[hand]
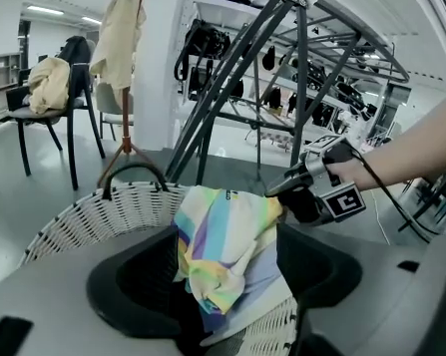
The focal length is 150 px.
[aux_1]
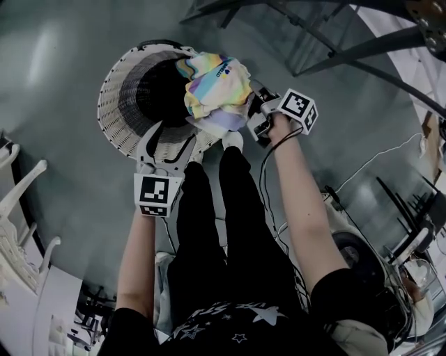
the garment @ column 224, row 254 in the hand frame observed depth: 26.7 centimetres
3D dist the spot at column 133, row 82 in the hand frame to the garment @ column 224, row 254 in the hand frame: 114.4 centimetres
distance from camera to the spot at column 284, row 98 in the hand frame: 155.7 centimetres
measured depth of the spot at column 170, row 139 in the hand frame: 119.4 centimetres
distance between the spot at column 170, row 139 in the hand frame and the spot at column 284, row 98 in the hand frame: 138.4 centimetres
